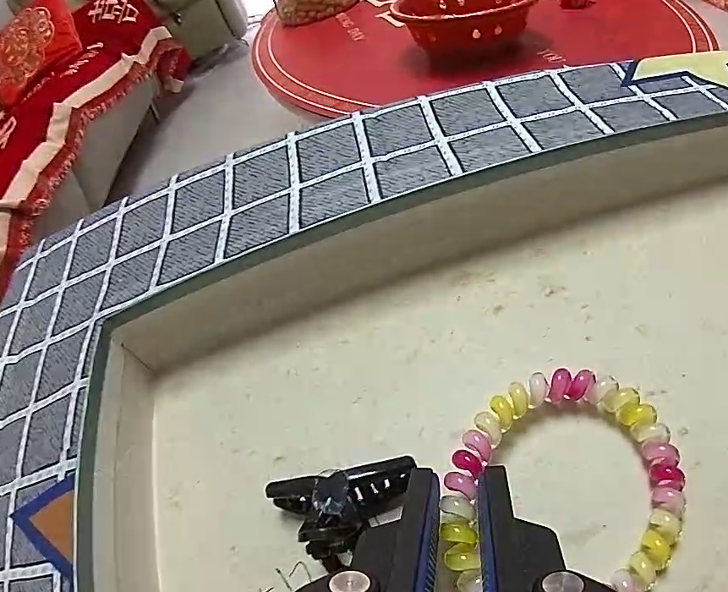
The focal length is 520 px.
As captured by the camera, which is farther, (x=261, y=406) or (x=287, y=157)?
(x=287, y=157)

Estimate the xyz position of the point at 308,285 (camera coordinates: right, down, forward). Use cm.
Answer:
(-2.0, -0.4, 18.7)

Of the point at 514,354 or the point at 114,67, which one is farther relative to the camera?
the point at 114,67

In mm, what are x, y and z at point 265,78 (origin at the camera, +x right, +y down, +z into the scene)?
(-155, -323, 723)

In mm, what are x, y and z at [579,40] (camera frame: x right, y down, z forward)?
(254, -331, 562)

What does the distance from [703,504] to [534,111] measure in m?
0.216

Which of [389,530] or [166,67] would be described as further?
[166,67]

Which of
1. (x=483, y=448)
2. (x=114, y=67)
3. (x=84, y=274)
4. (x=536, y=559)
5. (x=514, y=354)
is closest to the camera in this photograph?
(x=536, y=559)

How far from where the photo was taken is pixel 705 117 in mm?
163

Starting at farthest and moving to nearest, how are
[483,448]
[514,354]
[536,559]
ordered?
[514,354], [483,448], [536,559]

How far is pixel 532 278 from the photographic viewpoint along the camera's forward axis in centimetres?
17.5

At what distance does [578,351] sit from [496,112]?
165 millimetres

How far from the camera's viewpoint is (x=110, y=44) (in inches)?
59.03

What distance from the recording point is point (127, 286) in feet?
0.848

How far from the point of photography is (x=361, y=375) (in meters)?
0.169

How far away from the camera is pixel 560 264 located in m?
0.175

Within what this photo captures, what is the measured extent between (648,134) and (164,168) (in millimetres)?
1693

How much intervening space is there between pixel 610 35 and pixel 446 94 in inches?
17.26

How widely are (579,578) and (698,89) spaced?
0.933 ft

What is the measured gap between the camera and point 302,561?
0.437 feet

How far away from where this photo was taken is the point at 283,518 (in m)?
0.144

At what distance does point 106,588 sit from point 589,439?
0.148 meters

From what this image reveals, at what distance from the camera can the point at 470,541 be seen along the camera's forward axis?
113 mm
